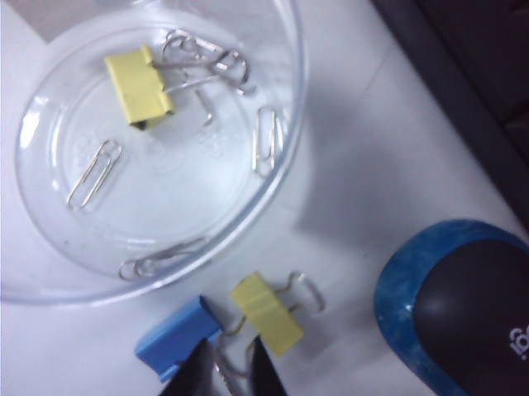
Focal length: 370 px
If the blue clip at pixel (178,338) had been mistakenly moved to exactly where the mouse at pixel (459,306) is, which way would it need to go back in the image, left or right?
Answer: left
From the camera's perspective, should a hand pushing the mouse at pixel (459,306) sideways away from the gripper start on its left or right side?
Answer: left
